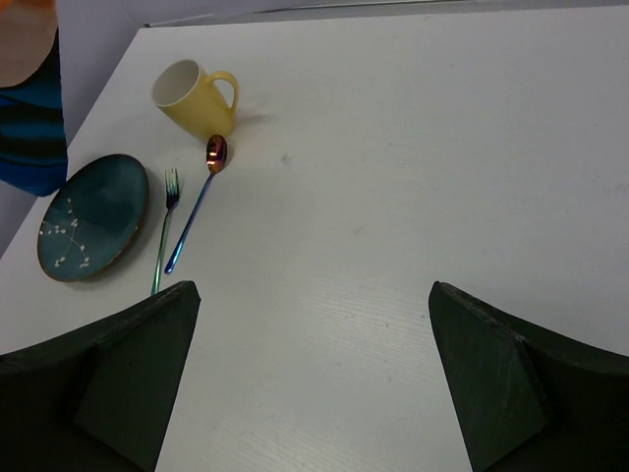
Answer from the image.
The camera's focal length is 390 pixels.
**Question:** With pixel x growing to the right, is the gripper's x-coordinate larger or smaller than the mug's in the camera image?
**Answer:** larger

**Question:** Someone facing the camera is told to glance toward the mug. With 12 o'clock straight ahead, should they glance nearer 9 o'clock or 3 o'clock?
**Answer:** 3 o'clock

